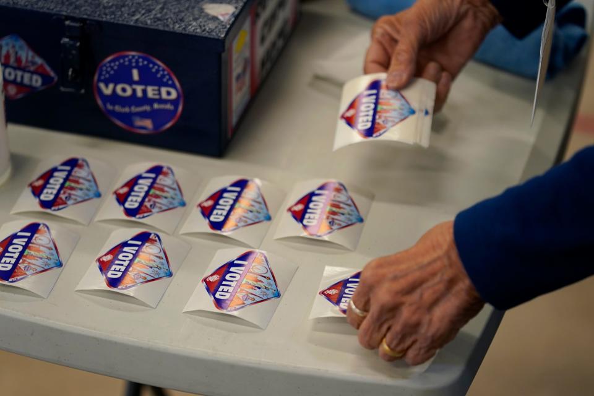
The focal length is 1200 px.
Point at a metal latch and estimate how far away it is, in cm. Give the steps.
Pixel: (72, 57)
Endpoints: (72, 20), (72, 91)
Apparent span = 91 - 20 = 71 px
Real span ≈ 5.3 cm
Distance = focal length × real span / apparent span = 1200 × 5.3 / 71 = 89.6 cm
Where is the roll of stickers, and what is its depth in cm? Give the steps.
Pixel: (385, 111)
Endpoints: (339, 115), (432, 109)
Apparent span = √((432 - 339)² + (115 - 109)²) = 93 px
Real span ≈ 7.0 cm
Distance = focal length × real span / apparent span = 1200 × 7.0 / 93 = 90.3 cm
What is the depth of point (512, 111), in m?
0.995
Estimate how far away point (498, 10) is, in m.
0.974
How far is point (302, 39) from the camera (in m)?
1.071
